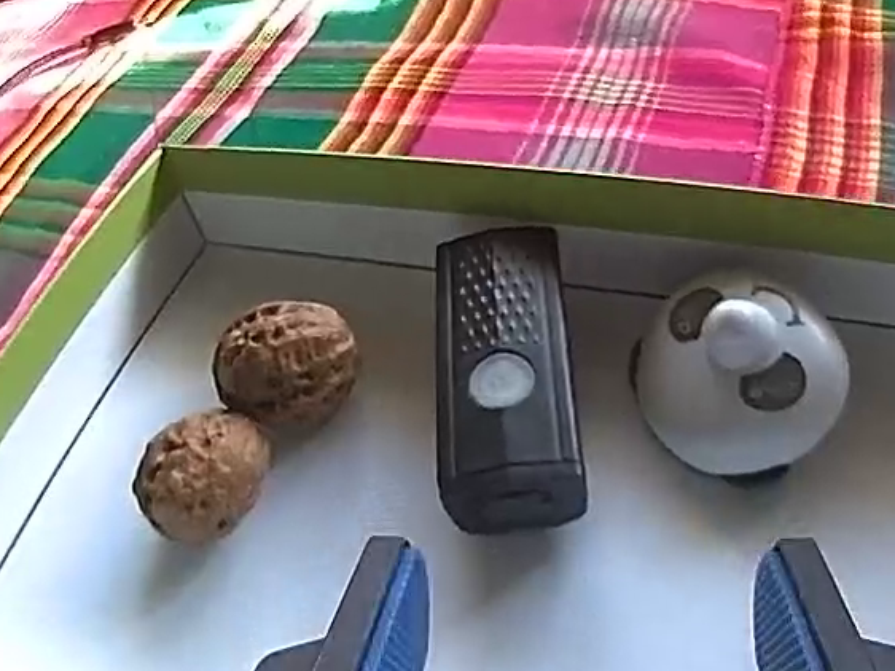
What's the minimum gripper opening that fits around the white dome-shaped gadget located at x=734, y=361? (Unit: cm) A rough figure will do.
4 cm

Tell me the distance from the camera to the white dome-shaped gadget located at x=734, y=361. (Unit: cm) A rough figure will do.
19 cm

